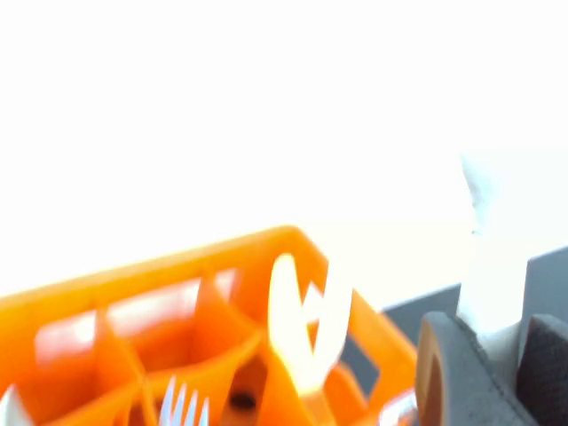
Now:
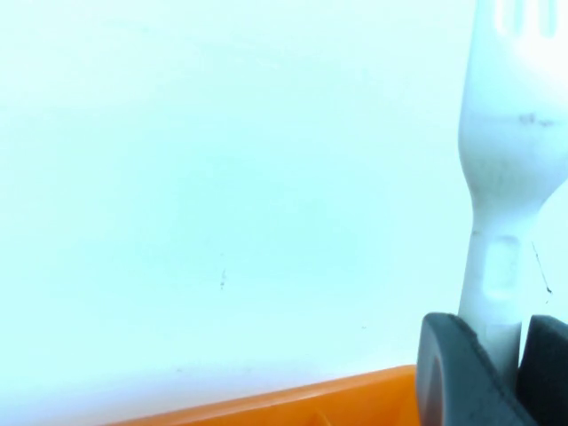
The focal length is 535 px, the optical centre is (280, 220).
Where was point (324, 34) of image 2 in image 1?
out of view
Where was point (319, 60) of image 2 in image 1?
out of view
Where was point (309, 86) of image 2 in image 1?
out of view
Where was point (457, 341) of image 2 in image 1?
on the gripper
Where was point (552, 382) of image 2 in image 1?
on the gripper
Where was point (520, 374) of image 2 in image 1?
on the gripper
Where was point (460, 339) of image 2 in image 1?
on the gripper
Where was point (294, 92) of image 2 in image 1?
out of view
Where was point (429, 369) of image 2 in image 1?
on the gripper
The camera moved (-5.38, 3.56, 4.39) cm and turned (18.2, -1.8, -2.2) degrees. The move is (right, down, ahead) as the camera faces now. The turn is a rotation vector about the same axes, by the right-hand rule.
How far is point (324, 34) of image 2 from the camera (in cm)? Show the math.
In image 1: out of view, so can't triangulate
Depth ~ 30.0 cm
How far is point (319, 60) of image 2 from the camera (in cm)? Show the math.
In image 1: out of view, so can't triangulate
Depth ~ 29.9 cm
